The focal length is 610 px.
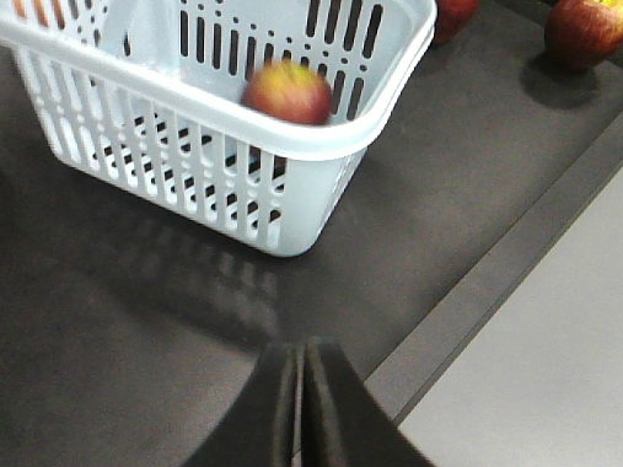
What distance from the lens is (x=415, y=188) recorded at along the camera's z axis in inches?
20.33

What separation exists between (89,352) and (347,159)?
210 mm

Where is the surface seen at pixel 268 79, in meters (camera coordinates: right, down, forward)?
(-0.032, -0.116, 0.458)

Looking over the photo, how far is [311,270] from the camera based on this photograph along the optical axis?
1.491 feet

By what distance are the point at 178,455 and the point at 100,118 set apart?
0.224 meters

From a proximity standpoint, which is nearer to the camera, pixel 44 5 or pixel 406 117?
pixel 44 5

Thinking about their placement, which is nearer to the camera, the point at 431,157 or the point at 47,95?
the point at 47,95

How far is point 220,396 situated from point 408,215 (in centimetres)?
21.2

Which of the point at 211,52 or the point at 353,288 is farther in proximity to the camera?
the point at 211,52

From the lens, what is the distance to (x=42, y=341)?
0.396 meters

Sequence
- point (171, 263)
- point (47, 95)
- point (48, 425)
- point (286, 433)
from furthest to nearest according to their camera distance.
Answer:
1. point (171, 263)
2. point (47, 95)
3. point (48, 425)
4. point (286, 433)

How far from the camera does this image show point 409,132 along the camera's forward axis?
0.558m

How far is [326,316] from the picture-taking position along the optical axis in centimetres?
43.2

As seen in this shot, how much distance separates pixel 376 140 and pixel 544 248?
19.6cm

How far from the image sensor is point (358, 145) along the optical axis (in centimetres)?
34.1

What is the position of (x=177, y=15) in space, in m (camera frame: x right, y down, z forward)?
(-0.115, -0.189, 0.526)

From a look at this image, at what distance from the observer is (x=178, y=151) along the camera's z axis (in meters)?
0.406

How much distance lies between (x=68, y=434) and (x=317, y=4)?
41.4 centimetres

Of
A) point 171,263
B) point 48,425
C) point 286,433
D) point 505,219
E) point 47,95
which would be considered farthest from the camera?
point 505,219

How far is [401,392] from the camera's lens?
32.6cm

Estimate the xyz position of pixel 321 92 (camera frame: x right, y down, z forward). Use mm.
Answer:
(8, -107, 462)

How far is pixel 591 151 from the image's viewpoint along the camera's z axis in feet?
1.502

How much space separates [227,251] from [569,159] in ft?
1.059
